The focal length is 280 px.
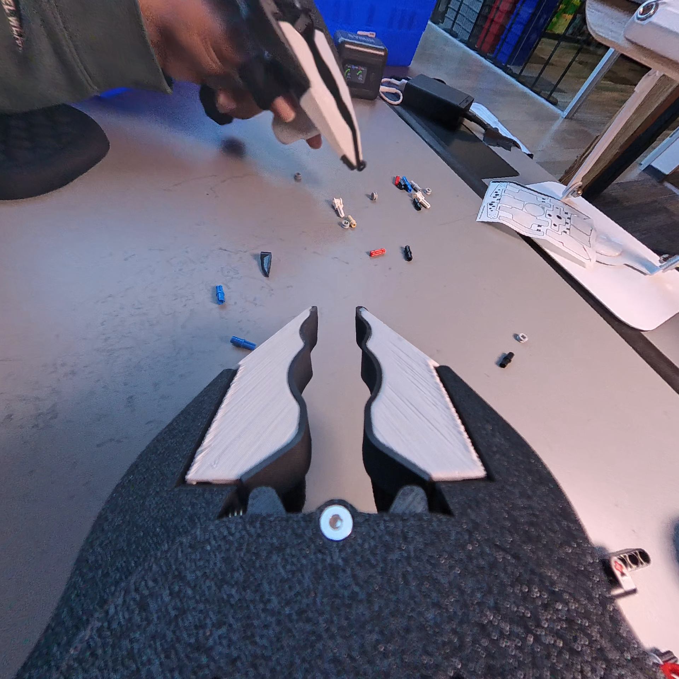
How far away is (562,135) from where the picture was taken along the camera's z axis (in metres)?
2.65

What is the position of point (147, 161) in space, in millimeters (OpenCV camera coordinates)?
(-180, -167, 266)

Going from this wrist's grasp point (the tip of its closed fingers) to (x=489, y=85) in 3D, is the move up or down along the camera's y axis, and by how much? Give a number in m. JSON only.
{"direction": "up", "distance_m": 2.691}

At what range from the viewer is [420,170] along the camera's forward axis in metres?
0.36

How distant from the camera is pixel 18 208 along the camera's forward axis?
210 millimetres

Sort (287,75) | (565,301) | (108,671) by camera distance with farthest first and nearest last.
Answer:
(565,301) > (287,75) > (108,671)

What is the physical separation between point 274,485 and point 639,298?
16.27 inches

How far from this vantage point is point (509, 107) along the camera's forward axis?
277.2cm

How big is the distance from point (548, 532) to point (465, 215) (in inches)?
13.39

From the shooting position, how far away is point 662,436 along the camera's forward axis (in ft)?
0.71

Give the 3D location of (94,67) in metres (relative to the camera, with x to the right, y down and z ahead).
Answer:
(-0.195, -0.216, 0.227)

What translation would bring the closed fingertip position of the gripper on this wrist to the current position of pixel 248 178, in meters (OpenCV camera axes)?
(-0.091, -0.146, 0.131)

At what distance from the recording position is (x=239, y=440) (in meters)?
0.07

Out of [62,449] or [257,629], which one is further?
[62,449]

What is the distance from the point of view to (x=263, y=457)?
0.07 meters

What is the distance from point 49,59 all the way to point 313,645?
0.37 meters

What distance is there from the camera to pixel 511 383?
21.6 centimetres

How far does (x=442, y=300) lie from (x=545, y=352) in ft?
0.31

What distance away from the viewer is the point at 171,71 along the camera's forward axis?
0.24 m

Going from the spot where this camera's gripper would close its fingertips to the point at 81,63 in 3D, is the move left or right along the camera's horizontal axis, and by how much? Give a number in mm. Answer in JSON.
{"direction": "left", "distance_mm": 202}

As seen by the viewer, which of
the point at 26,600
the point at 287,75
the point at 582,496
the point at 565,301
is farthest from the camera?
the point at 565,301

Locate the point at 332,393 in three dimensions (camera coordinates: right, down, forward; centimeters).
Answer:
(-0.5, 3.5, 18.4)

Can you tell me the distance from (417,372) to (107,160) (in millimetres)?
332

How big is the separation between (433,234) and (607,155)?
2.44 metres

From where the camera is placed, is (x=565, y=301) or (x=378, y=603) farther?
(x=565, y=301)

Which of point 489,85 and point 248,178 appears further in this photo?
point 489,85

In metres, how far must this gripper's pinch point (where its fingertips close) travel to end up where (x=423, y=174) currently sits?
0.30
